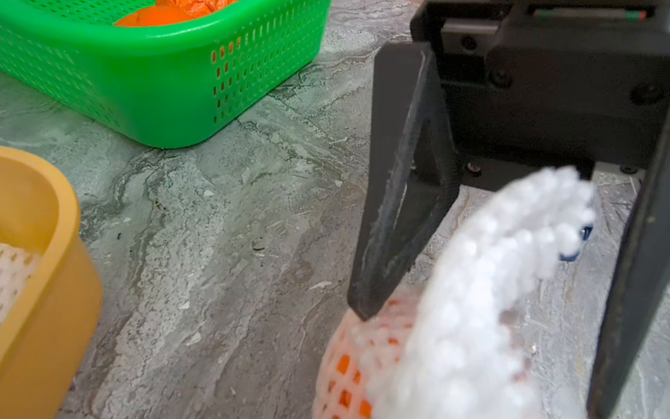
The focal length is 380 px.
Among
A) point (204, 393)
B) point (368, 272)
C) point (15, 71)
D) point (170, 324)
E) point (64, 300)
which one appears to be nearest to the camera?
point (368, 272)

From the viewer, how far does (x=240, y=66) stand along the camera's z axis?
0.884 ft

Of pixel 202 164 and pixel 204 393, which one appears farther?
pixel 202 164

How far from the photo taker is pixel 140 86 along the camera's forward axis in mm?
229

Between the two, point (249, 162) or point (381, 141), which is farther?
point (249, 162)

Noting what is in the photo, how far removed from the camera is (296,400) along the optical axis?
0.611 ft

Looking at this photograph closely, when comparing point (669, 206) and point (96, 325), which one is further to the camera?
point (96, 325)

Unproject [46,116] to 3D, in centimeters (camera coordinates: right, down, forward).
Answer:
(-19.4, -6.1, 30.4)

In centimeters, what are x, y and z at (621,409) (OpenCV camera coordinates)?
(15.6, 10.2, 17.9)

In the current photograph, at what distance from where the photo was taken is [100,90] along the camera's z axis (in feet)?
0.792

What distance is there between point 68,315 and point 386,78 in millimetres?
154

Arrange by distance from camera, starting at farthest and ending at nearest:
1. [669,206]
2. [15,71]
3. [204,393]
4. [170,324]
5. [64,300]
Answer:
1. [15,71]
2. [170,324]
3. [204,393]
4. [64,300]
5. [669,206]

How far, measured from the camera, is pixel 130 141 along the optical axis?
29.2 centimetres

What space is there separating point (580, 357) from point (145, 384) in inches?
8.97

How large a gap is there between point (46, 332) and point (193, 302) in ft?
0.216

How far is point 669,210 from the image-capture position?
64mm

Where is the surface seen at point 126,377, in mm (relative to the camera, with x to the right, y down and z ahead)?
(-93, 72, 194)

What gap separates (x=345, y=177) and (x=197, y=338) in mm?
135

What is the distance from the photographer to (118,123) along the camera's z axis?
0.269m

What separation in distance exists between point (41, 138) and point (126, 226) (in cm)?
9.8

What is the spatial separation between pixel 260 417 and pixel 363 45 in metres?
0.343

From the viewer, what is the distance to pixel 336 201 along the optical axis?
265 millimetres

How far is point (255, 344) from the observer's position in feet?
0.665
